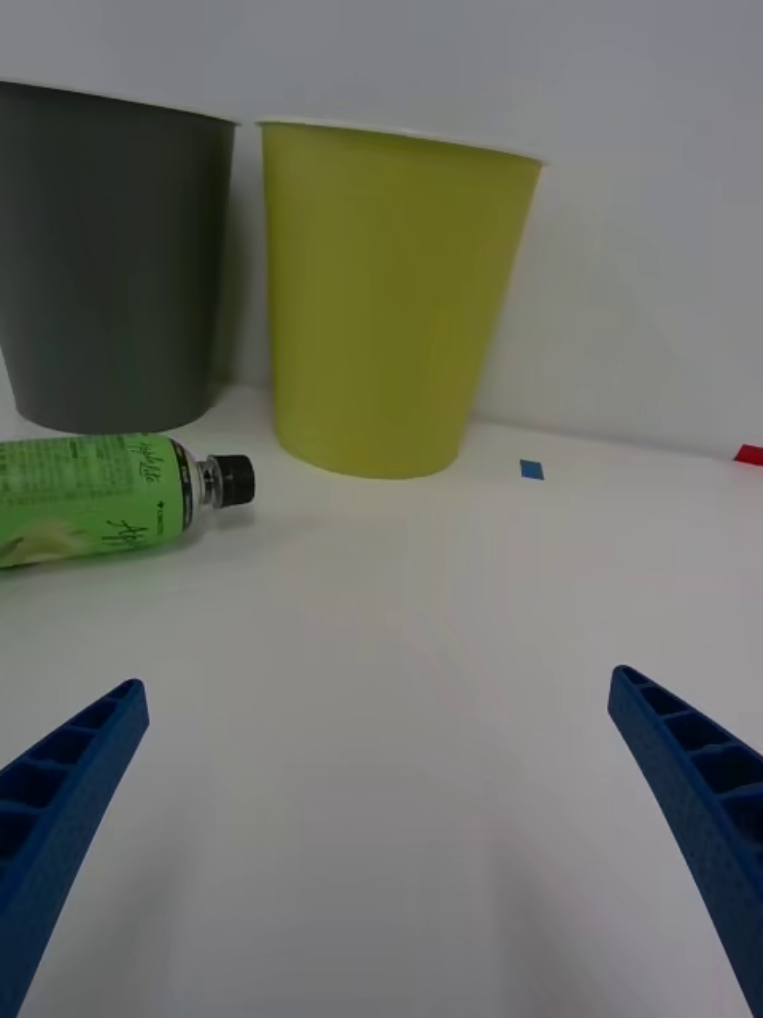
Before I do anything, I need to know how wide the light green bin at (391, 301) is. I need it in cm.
17.2 cm.
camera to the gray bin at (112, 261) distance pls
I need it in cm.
42.2 cm.
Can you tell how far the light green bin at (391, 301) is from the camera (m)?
0.407 m.
